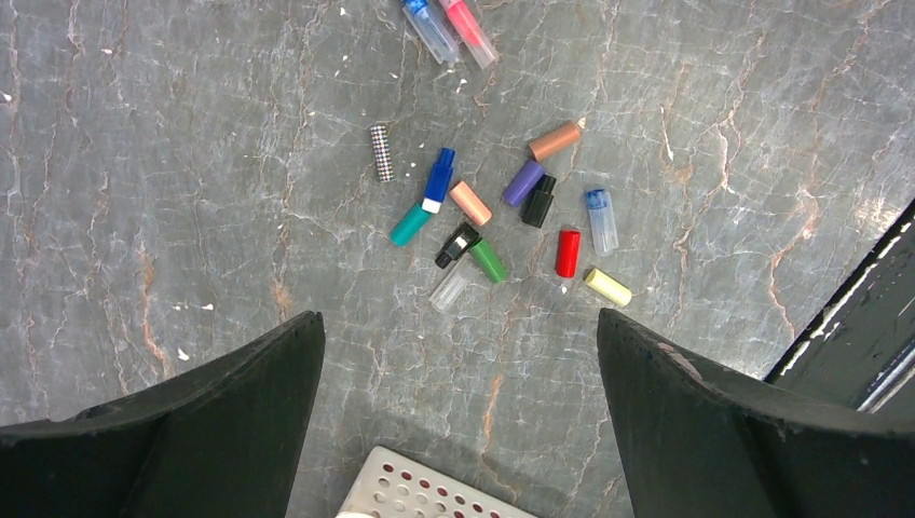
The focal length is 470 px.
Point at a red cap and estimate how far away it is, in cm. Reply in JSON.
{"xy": [570, 236], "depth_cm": 30.5}
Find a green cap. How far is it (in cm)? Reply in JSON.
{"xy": [487, 259], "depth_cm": 30.9}
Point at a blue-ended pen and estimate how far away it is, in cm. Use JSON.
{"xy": [442, 54], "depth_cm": 28.2}
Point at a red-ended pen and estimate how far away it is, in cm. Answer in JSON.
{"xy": [485, 49], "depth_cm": 27.6}
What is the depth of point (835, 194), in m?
0.296
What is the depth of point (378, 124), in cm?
30.0
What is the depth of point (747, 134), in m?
0.289
